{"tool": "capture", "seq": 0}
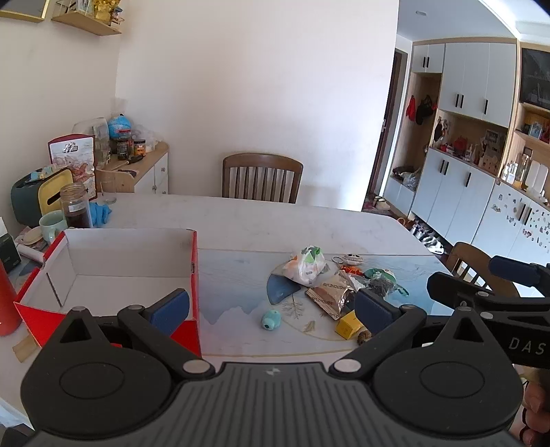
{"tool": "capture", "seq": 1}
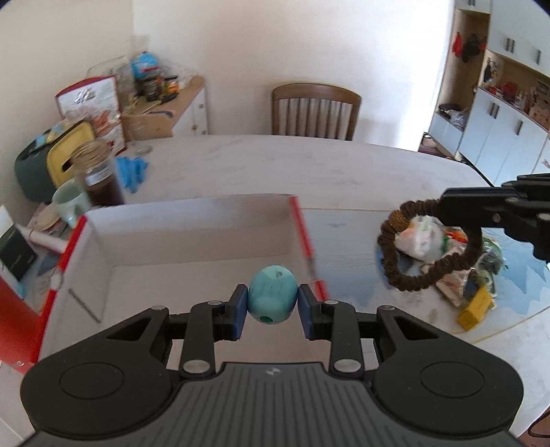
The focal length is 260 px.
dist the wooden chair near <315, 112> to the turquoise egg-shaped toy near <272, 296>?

about 1250 millimetres

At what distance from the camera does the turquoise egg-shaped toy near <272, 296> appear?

about 138 millimetres

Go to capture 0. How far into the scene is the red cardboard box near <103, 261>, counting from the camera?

about 431 millimetres

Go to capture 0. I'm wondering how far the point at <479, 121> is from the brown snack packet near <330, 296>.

about 2698 millimetres

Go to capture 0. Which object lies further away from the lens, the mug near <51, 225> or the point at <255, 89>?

the point at <255, 89>

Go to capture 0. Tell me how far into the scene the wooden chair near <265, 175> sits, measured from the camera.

about 1465 millimetres

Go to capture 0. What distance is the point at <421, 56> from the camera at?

about 2224 millimetres

